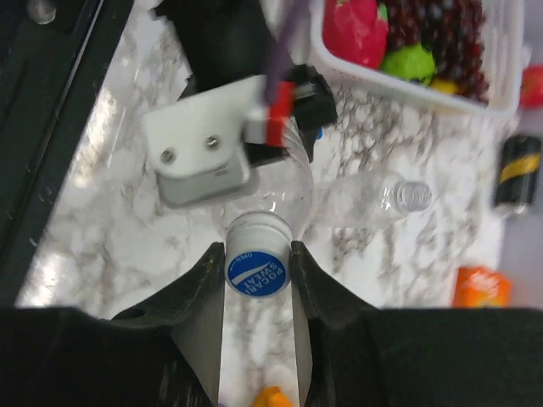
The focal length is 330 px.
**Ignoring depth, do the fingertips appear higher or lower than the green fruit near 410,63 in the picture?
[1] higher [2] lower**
2

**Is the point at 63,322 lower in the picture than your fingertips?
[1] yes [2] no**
1

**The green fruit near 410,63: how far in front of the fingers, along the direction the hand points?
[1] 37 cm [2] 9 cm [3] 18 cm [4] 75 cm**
1

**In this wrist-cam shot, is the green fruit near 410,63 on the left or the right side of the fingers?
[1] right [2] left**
1

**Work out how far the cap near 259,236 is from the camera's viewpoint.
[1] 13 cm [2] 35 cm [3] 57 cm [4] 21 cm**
1

